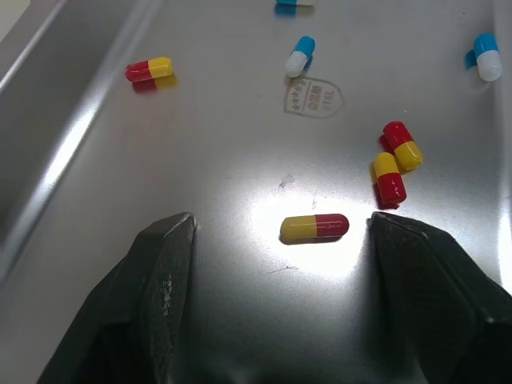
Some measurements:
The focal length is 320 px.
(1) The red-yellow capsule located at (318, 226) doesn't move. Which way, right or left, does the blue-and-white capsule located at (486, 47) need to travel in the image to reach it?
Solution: Left
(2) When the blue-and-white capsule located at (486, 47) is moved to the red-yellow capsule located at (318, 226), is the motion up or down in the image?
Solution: Down
